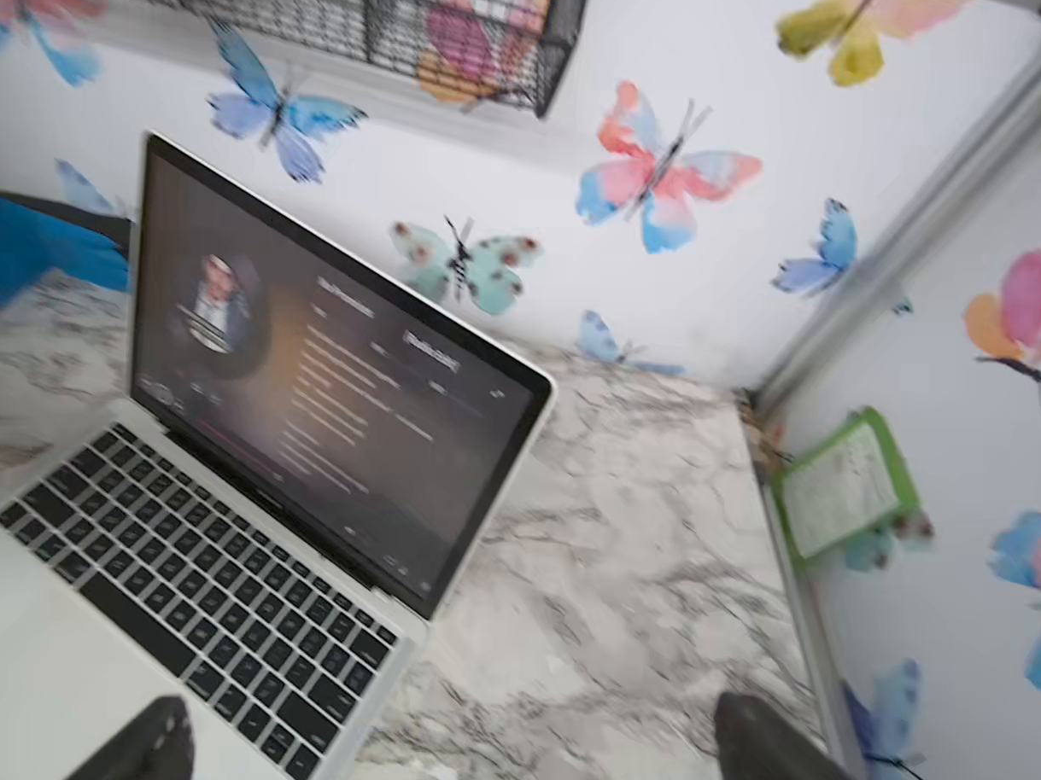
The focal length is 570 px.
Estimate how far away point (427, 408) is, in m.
0.344
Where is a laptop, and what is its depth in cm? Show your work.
Location: (223, 555)
Opposite edges: (50, 449), (401, 678)
Size in the image = √((401 − 50)² + (678 − 449)²) = 419 px
Actual size ≈ 30.7 cm
Distance from the camera = focal length × actual size / size in the image = 570 × 30.7 / 419 = 41.8 cm
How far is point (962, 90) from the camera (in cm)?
43.7
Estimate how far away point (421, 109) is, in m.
0.488
